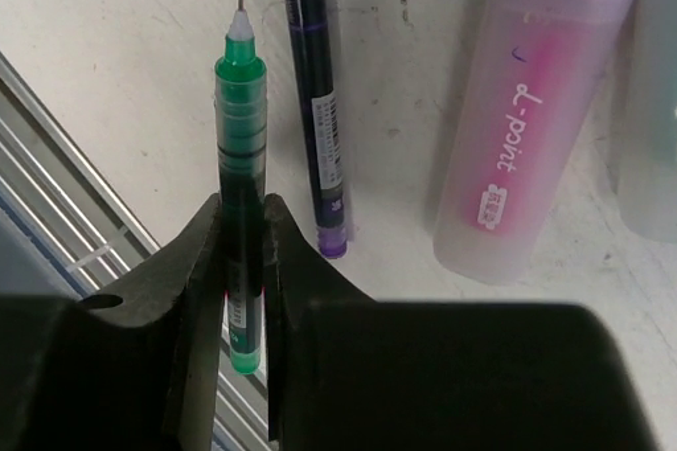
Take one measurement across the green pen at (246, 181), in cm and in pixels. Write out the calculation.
Actual span: about 1.0 cm
Edge pixels: (220, 181), (263, 181)
Span in pixels = 263 - 220 = 43 px
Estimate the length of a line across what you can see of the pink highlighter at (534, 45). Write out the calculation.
Actual span: about 2.3 cm
Edge pixels: (482, 25), (601, 72)
Span in pixels = sqrt((601 - 482)^2 + (72 - 25)^2) = 128 px
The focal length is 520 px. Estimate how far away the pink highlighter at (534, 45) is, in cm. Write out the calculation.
Distance from the camera = focal length * actual span / span in pixels = 520 * 2.3 / 128 = 9.3 cm
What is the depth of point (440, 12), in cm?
11.5
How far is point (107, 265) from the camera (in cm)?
27.9
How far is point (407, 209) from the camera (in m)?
0.15
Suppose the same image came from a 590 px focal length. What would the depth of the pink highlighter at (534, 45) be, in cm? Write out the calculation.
Distance from the camera = focal length * actual span / span in pixels = 590 * 2.3 / 128 = 10.6 cm
